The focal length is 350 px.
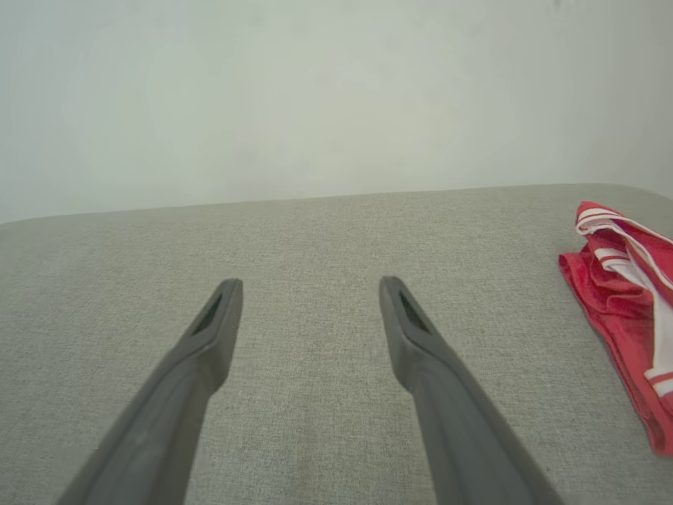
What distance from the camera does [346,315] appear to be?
0.246m

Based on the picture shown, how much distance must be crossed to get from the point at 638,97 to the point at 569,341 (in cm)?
50.1

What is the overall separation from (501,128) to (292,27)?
34.9 centimetres

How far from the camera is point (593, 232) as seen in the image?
0.240 meters

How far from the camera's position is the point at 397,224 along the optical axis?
0.361 meters

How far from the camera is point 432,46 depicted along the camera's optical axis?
50.9 centimetres

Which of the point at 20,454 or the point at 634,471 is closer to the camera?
the point at 634,471

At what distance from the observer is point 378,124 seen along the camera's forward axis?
567mm

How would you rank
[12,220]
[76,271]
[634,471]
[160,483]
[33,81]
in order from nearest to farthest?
[160,483] < [634,471] < [76,271] < [33,81] < [12,220]

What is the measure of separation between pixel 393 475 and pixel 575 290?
0.609 ft

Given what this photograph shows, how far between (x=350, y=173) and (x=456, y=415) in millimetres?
573

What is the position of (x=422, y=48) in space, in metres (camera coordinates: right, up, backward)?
(0.122, 0.292, -0.511)

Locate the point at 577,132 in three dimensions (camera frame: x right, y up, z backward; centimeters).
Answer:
(36.8, 18.4, -54.1)

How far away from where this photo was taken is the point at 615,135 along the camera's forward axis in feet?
1.760

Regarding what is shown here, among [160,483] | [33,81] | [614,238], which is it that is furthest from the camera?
[33,81]

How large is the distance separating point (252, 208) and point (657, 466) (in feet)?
1.404

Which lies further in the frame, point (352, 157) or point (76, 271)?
point (352, 157)

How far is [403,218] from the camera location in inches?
14.68

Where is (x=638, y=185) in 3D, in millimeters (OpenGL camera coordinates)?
(492, 109, -565)

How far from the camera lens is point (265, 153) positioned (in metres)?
0.611

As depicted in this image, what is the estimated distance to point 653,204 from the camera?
378mm

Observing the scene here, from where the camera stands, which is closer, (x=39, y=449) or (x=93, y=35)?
(x=39, y=449)

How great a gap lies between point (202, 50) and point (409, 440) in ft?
1.989
